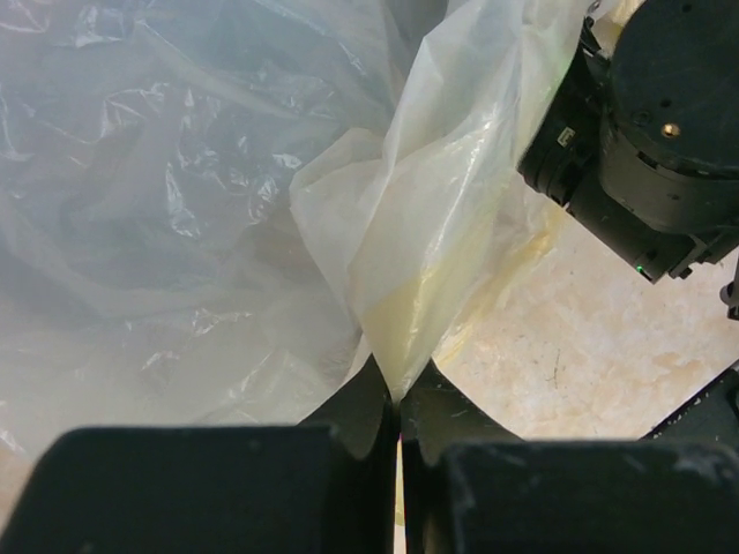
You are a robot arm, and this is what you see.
[INFO] the spot at pixel (431, 380) distance to camera: 10.2 centimetres
[INFO] the spot at pixel (83, 404) distance to camera: 32.0 centimetres
[INFO] the spot at pixel (682, 106) distance to camera: 11.3 centimetres
[INFO] the spot at pixel (246, 396) distance to camera: 33.7 centimetres
[INFO] the spot at pixel (641, 189) distance to camera: 13.6 centimetres
[INFO] the spot at pixel (216, 124) distance to camera: 32.8 centimetres
